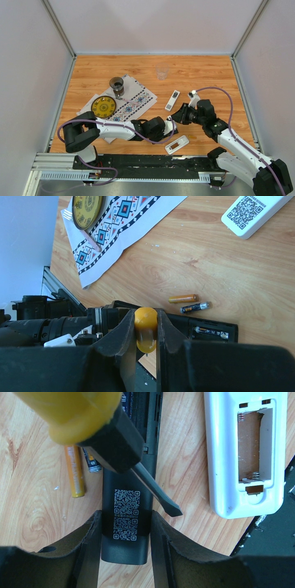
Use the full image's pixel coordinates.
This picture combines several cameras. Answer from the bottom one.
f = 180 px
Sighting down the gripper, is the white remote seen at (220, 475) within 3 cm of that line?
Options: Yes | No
No
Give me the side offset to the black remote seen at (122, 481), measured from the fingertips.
0.3 cm to the left
